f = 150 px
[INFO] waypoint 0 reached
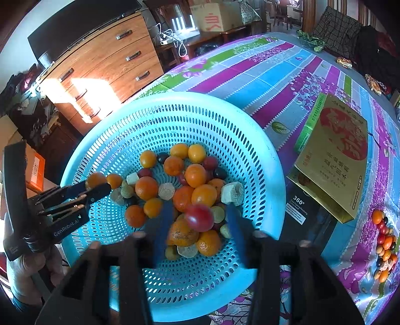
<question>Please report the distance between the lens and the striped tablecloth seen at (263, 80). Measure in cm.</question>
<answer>40.7 cm</answer>
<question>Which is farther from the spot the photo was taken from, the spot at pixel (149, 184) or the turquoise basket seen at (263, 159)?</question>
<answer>The spot at pixel (149, 184)</answer>
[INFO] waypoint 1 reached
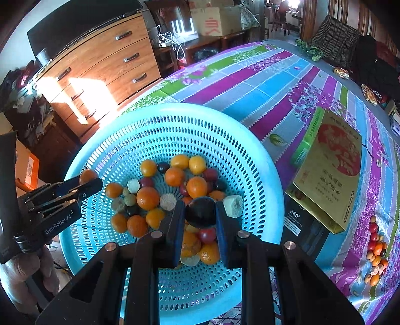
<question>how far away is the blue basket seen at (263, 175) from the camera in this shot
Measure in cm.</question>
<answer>19.6 cm</answer>
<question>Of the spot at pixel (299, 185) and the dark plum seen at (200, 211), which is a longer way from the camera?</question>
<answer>The spot at pixel (299, 185)</answer>
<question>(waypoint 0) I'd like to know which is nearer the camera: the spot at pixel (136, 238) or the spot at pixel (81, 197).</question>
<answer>The spot at pixel (136, 238)</answer>
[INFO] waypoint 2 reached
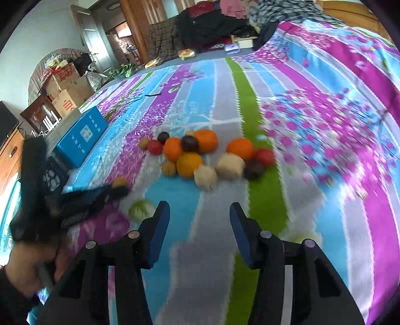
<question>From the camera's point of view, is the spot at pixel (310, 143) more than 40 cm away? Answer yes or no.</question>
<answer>No</answer>
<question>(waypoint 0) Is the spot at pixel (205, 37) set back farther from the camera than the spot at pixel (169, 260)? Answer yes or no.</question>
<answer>Yes</answer>
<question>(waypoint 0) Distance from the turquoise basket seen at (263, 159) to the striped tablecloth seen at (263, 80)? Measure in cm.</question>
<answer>37.1 cm</answer>
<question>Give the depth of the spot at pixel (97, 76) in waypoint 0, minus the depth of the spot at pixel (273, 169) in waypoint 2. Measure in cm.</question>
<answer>49.5 cm</answer>
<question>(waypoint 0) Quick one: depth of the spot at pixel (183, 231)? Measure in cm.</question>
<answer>19.0 cm</answer>
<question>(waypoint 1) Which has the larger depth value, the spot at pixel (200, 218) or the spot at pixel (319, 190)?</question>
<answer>The spot at pixel (319, 190)</answer>
